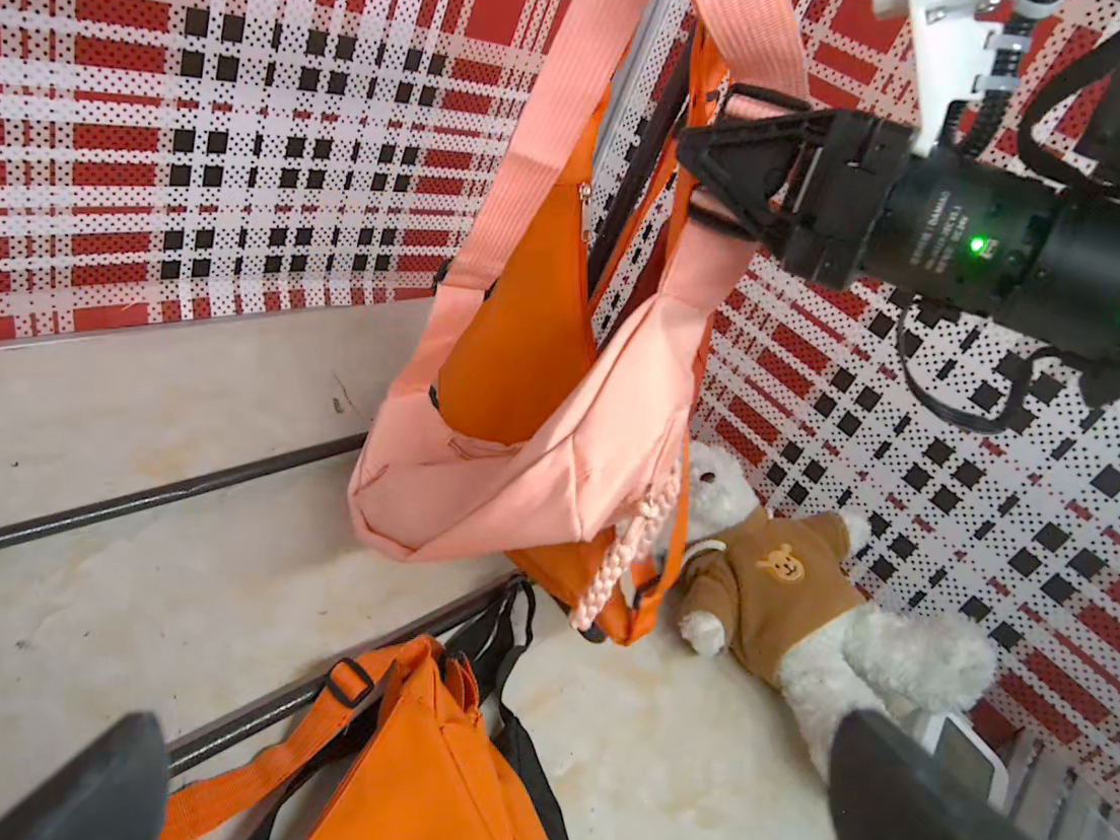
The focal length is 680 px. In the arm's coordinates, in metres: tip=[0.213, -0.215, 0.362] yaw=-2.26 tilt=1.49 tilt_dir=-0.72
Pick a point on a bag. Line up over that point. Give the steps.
Bag: pixel (563, 494)
Spot straight below the gripper: below the image
Offset right in the image ≈ 0.077 m
Offset up in the image ≈ 0.209 m
Image right, in the arm's axes = (cos(yaw), sin(yaw)) = (cos(-2.26), sin(-2.26)) = (-0.636, -0.772)
Image up, in the arm's axes = (-sin(yaw), cos(yaw)) = (0.772, -0.636)
Move = offset right * image right + offset up * image up = 0.077 * (-0.636, -0.772) + 0.209 * (0.772, -0.636) = (0.112, -0.192) m
Target = tip + move = (0.213, -0.215) + (0.112, -0.192) = (0.325, -0.407) m
Distance to move = sqrt(0.112^2 + (-0.192)^2) = 0.222 m
Lined up to begin with (within 0.02 m)? 0.222 >= 0.02, so no
